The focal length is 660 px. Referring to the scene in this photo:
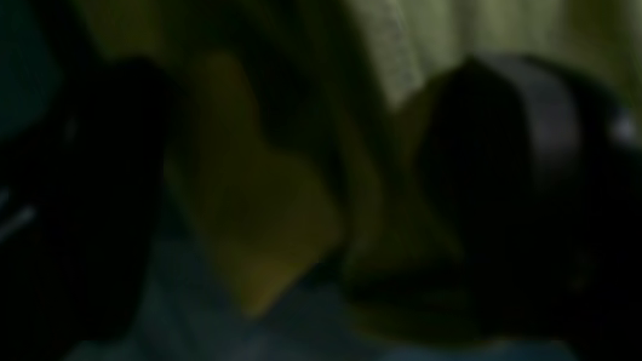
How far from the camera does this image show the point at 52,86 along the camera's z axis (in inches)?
5.01

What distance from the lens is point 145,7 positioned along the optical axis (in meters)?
0.107

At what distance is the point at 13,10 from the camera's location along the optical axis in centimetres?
12.4

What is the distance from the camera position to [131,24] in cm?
10.8

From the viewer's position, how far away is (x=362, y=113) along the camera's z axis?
100 millimetres

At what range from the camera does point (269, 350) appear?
0.494 ft

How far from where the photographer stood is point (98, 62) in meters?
0.130

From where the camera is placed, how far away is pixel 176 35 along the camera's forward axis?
0.108m

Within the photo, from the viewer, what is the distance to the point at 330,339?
0.517 feet
